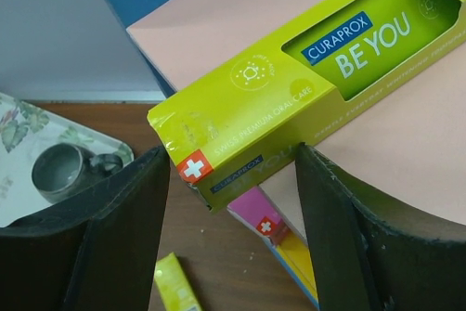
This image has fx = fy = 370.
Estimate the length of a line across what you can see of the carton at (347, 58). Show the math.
Physical span ~ 4.8 cm
Edge pixels: (313, 6), (375, 101)
Span in pixels = sqrt((375 - 313)**2 + (101 - 6)**2) = 113 px
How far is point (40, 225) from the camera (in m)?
0.070
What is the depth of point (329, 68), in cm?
14.1
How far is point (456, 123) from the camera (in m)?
0.149
